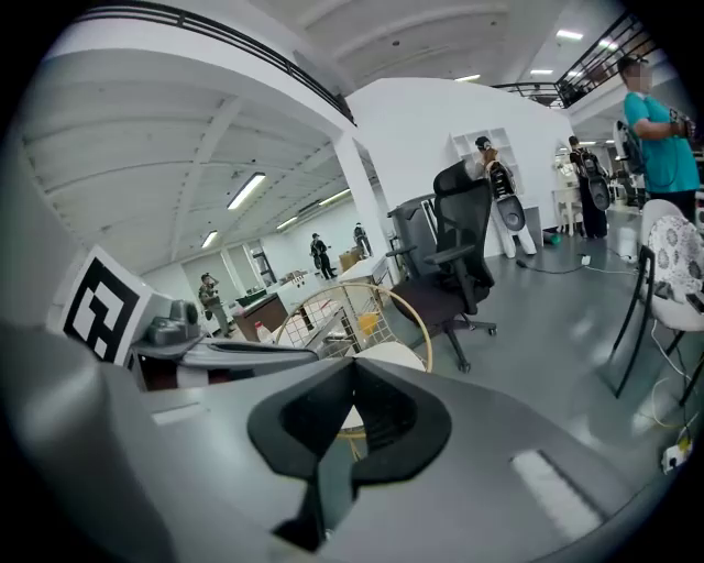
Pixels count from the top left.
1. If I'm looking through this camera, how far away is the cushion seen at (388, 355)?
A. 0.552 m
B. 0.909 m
A.
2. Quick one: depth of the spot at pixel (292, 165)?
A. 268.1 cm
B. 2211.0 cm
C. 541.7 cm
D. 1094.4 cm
A.
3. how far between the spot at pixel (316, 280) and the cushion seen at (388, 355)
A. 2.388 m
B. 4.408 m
B.
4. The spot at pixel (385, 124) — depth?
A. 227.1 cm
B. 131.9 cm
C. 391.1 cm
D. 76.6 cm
A.
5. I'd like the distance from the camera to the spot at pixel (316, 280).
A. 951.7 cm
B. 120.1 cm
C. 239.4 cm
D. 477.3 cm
D.
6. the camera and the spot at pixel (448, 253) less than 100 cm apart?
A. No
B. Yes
B.
